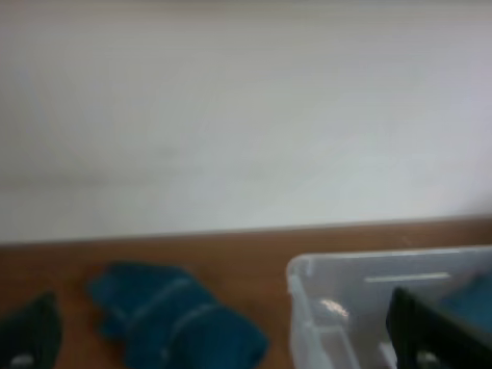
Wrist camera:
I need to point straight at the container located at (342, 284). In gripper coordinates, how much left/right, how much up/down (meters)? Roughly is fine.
Right: 0.14 m; down: 0.21 m.
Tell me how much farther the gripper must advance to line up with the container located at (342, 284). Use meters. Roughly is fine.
0.24 m.
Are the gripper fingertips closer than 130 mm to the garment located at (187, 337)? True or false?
False.
